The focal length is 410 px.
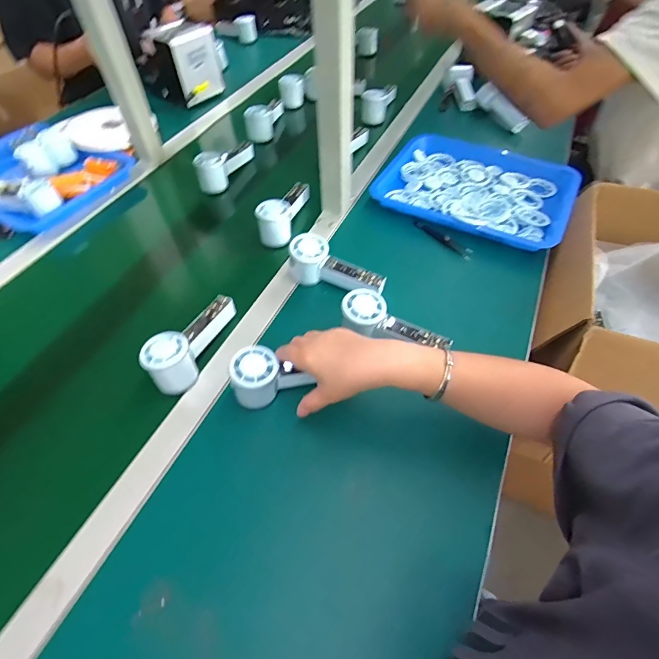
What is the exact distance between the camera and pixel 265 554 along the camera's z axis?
539 mm

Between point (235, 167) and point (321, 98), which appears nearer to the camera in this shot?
point (321, 98)

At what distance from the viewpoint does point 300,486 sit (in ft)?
1.841

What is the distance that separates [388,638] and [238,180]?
0.813 metres

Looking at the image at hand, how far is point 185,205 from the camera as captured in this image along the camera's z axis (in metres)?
1.077

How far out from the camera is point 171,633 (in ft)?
1.529

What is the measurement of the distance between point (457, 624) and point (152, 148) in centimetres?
96.9

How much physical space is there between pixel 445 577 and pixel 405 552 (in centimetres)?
5.6

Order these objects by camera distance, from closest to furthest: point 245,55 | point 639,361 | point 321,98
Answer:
1. point 639,361
2. point 321,98
3. point 245,55

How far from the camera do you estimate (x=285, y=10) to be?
1294 millimetres

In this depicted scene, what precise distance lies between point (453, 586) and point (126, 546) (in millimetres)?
403

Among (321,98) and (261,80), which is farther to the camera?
(261,80)

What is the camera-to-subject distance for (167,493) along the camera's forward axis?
522mm

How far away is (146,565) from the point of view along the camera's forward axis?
0.484 meters

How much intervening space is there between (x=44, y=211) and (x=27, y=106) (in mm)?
1949

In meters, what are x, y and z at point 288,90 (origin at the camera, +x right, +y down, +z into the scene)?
(-0.102, -0.597, 1.015)

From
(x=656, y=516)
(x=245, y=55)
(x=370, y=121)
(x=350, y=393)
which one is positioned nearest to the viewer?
(x=656, y=516)

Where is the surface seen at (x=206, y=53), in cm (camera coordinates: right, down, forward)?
(-29.1, -65.3, 95.9)

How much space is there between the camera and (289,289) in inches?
25.29

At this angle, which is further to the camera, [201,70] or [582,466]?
[201,70]

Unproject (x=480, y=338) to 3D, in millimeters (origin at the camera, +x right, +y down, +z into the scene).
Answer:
(320, 19, 857)

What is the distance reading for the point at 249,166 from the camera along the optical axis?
855 millimetres

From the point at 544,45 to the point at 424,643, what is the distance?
1268 mm
